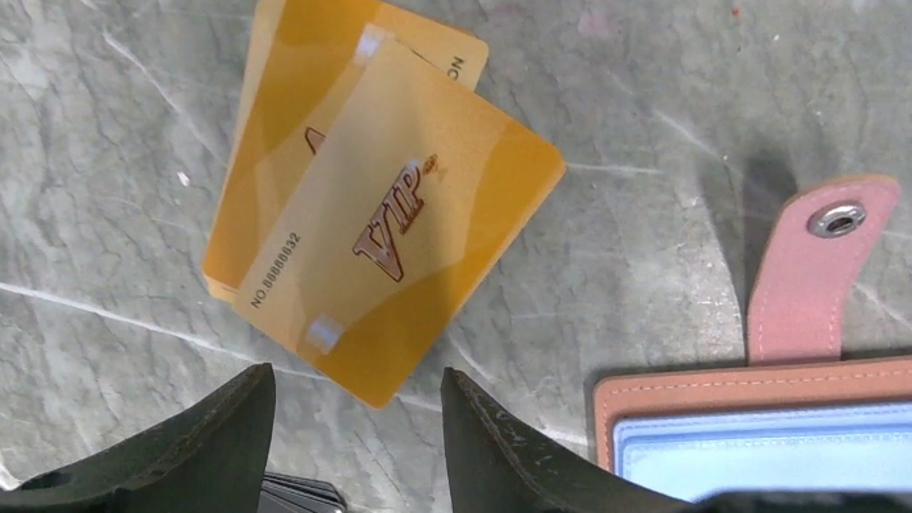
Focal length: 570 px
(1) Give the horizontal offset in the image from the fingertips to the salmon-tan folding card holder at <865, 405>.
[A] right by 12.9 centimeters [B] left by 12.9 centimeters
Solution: [A] right by 12.9 centimeters
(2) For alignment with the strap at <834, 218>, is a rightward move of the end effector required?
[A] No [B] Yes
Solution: [B] Yes
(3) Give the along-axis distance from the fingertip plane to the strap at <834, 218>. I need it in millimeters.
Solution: 12 millimeters
